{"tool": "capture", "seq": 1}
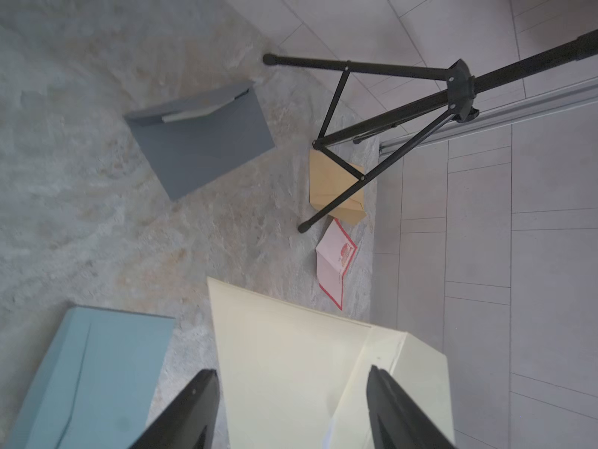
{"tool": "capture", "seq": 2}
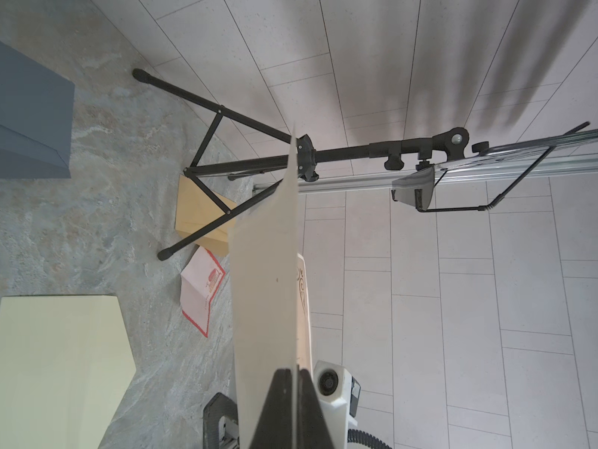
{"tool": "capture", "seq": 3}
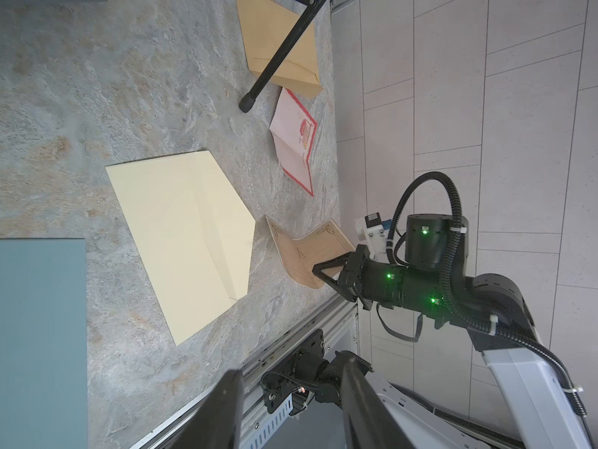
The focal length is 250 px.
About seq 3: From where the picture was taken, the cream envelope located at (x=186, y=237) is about 13 inches away.
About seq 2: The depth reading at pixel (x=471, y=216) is 26 inches.
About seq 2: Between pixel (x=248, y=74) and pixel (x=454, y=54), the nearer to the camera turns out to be pixel (x=454, y=54).
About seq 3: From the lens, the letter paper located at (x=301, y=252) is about 20 inches away.
